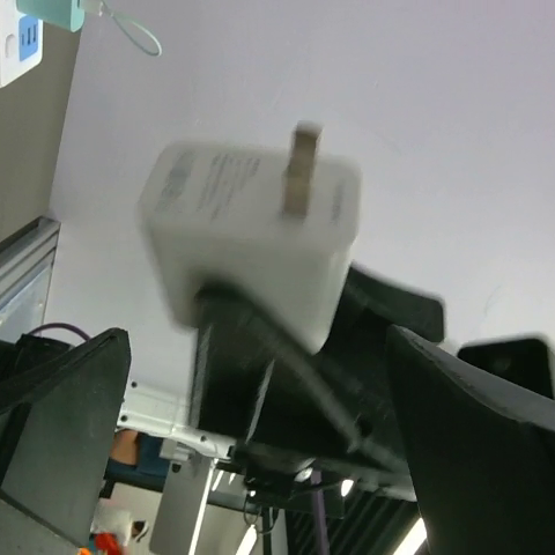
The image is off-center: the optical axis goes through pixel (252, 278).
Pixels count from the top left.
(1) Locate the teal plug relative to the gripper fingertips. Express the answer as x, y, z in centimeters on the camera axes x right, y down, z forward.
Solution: (-15.0, -21.9, 19.3)
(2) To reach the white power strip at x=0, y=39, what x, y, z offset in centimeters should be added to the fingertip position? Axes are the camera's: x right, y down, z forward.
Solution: (-19.0, -19.8, 18.6)
